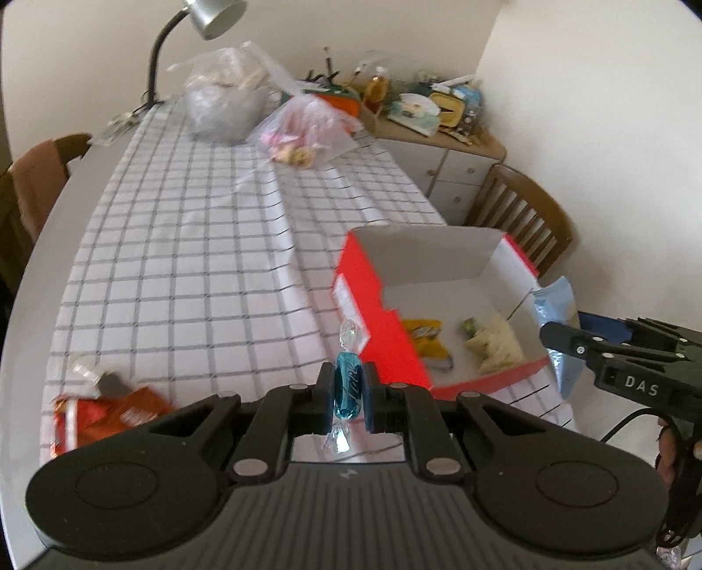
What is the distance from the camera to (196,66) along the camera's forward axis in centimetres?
56.8

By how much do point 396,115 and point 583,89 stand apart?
26.86 inches

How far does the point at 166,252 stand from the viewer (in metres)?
0.419

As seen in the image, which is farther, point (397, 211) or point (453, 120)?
point (453, 120)

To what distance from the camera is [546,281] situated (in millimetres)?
1037

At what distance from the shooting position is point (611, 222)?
2.511 feet

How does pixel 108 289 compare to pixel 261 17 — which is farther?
pixel 261 17

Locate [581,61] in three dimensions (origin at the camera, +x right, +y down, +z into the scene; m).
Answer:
(0.798, -0.786, 0.682)

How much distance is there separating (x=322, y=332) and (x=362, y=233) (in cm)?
13.0

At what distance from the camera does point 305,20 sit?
0.781m

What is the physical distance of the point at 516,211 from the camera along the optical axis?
1.082 meters

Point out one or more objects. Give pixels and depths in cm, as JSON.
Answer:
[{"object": "yellow wrapper", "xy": [424, 336], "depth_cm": 38.5}, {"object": "red box", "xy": [373, 306], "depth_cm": 34.1}, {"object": "orange-red foil packet", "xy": [105, 412], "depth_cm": 22.4}, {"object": "pale cream packet", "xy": [496, 341], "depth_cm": 39.6}, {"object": "checked tablecloth", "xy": [184, 263], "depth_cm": 41.6}, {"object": "blue twist-wrapped candy", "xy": [347, 387], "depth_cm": 13.3}]

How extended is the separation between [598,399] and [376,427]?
118.5cm

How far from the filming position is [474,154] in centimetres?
105.4

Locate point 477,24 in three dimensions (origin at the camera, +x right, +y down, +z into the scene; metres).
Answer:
(0.537, -1.099, 0.927)

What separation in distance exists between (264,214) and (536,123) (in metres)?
1.057

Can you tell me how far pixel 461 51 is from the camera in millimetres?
1021

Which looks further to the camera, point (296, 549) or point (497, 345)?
point (497, 345)
